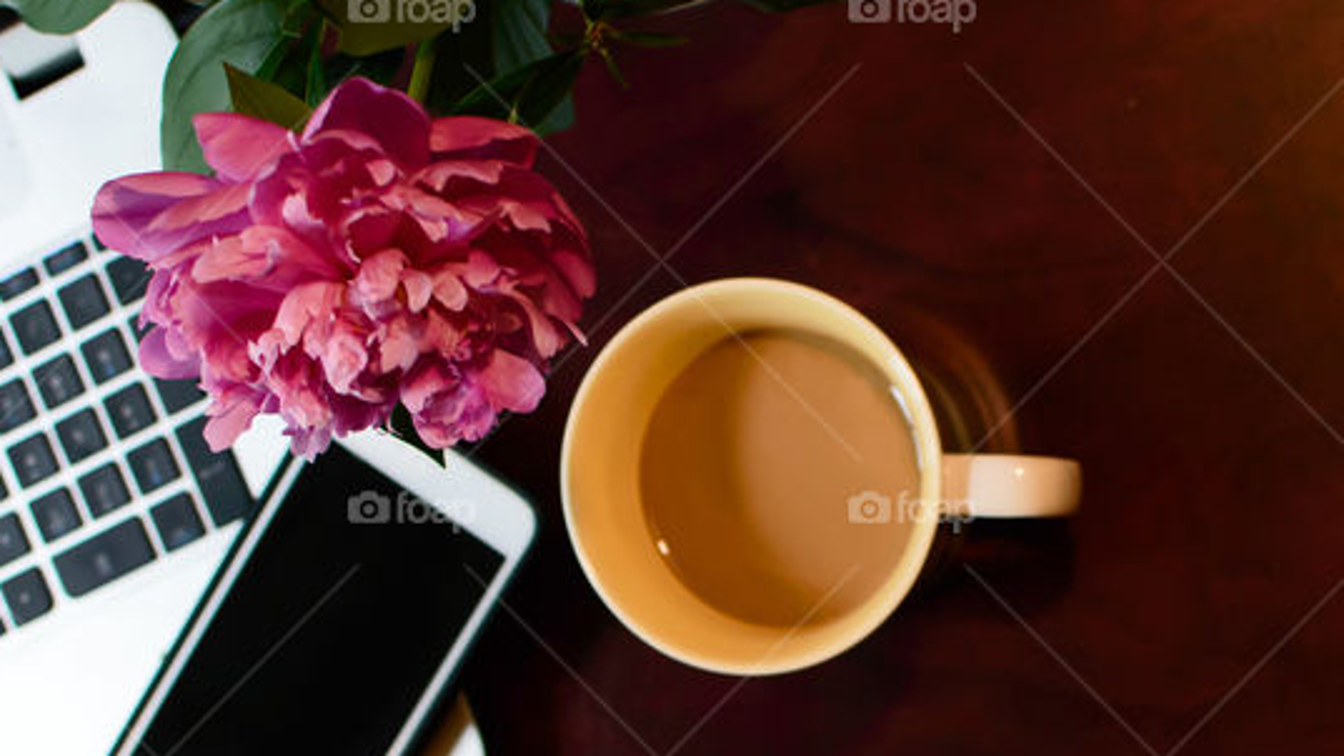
Compute the depth of the coffee mug at x=769, y=474 in camera coordinates. Give it in centimeters.
Along the camera's viewing axis, the coffee mug at x=769, y=474 is 47.0 centimetres out.
The spot at x=91, y=632 is how far from the coffee mug at x=769, y=474? Give it in centimeters.
Going straight from the coffee mug at x=769, y=474 to the spot at x=91, y=632 covers 19.5 centimetres.
Can you tell how far the white smartphone is from the camera? Give it in centimeters.
The white smartphone has a depth from the camera of 50.0 centimetres.
depth from camera for the spot at x=1240, y=441
Give it in centimeters.
From the viewpoint of this photo, the spot at x=1240, y=441 is 48.3 centimetres away.
Tell me how far into the scene the spot at x=561, y=609 sits, measured from the camera. Give it in centimeters.
From the look of it, the spot at x=561, y=609 is 50.5 centimetres from the camera.
Camera distance of the spot at x=1150, y=309? Give it in centimeters.
Seen from the camera, the spot at x=1150, y=309 lies at a depth of 48.5 centimetres.
Depth reading at the spot at x=91, y=632? Give it in centimeters.
The spot at x=91, y=632 sits 50.5 centimetres from the camera.
Next, the distance between the white smartphone at x=311, y=679 and the spot at x=1240, y=441. Give it in centimeters.
The distance from the white smartphone at x=311, y=679 to the spot at x=1240, y=441 is 25.7 centimetres.
